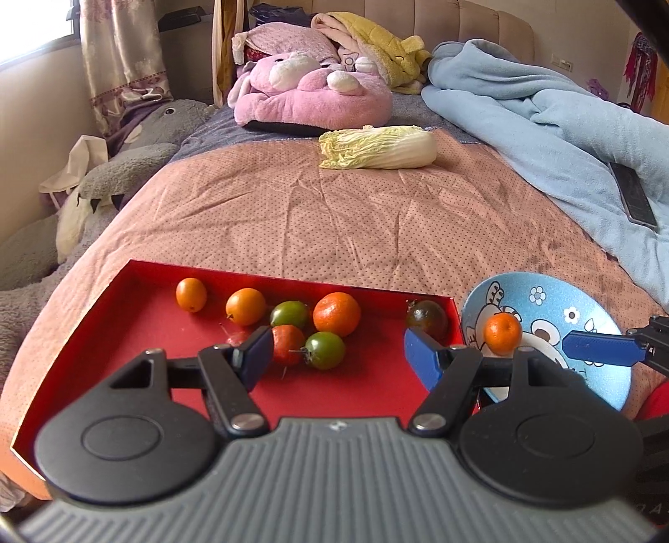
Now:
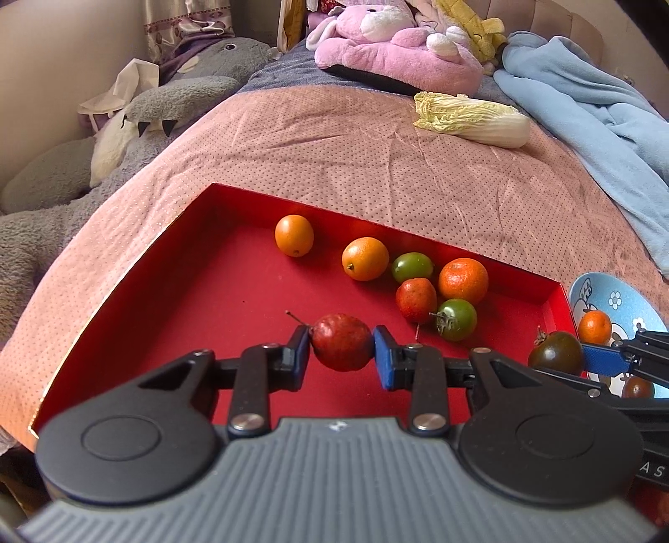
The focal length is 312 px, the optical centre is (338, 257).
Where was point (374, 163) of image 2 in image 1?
[274, 214]
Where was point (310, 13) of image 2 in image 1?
[238, 67]
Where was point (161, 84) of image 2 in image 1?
[110, 157]
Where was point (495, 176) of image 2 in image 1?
[397, 200]
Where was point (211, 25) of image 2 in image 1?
[150, 92]
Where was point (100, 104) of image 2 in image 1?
[58, 182]
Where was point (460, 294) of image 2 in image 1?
[325, 327]
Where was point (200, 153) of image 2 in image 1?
[129, 231]
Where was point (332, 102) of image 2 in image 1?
[243, 162]
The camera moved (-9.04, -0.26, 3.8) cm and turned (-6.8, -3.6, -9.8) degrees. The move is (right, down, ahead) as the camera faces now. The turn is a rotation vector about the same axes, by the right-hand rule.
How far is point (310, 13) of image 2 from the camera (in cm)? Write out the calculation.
Same point in image 1: (238, 67)
Lens distortion: too large to triangulate
Estimated depth ≈ 95.4 cm
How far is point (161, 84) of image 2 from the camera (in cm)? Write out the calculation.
Same point in image 1: (110, 157)
Lens distortion: too large to triangulate
Estimated depth ≈ 95.7 cm
